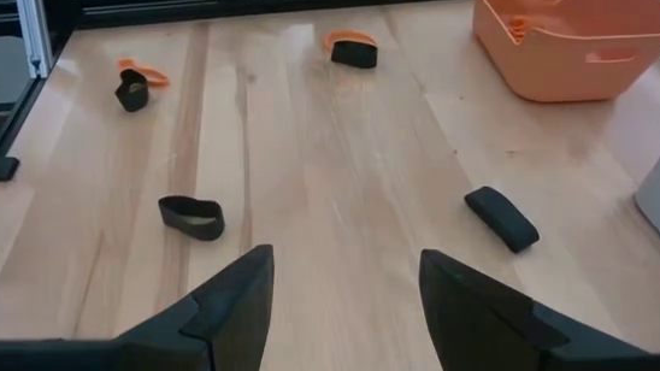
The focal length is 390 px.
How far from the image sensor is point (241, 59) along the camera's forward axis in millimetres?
468

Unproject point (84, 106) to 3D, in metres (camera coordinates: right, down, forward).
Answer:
(-0.261, -0.084, 0.406)

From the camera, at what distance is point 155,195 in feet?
1.072

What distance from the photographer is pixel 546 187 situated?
1.109 ft

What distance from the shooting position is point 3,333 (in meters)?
0.247

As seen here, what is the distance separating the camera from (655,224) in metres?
0.306

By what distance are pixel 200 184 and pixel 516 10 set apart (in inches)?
17.98

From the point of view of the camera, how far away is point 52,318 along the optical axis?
0.254m

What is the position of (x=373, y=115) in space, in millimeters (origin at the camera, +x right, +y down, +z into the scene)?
(44, -71, 400)

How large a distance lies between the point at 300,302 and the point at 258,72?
285 millimetres

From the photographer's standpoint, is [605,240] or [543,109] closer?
[605,240]

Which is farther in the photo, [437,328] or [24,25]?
[24,25]

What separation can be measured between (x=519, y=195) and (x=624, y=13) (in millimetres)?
265

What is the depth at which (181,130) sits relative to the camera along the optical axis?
1.255 ft

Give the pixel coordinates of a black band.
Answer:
(192, 216)

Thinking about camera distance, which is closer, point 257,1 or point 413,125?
point 413,125

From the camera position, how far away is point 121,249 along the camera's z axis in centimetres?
29.1

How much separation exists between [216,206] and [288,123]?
0.131 m
